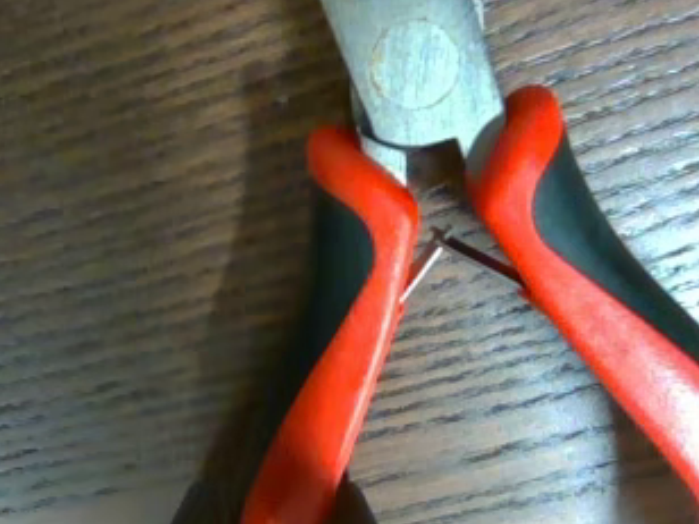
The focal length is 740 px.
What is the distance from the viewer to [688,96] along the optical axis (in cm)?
8.2

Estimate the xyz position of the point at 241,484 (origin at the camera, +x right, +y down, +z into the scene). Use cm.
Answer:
(-1.3, 2.7, 8.9)

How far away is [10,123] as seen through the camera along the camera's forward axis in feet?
0.255

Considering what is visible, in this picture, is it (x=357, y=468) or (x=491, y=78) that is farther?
(x=357, y=468)

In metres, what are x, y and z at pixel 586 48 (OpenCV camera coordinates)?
(0.024, -0.022, 0.079)

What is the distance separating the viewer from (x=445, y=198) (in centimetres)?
8.4

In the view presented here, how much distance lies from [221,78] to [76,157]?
0.019 m

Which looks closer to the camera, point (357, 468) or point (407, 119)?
point (407, 119)

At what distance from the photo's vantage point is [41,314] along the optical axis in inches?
3.39

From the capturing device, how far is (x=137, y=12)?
0.074 m

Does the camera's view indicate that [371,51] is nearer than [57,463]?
Yes

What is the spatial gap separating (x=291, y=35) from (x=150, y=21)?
1.5 centimetres

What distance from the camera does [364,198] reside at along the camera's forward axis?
79 mm

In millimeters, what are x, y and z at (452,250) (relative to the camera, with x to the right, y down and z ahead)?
(12, -1, 87)

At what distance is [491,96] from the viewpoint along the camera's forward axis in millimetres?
76

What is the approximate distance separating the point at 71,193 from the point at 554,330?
5.9 centimetres

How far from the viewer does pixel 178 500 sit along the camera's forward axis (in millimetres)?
98

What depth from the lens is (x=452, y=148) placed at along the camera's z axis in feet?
0.270

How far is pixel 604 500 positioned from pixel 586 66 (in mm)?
57
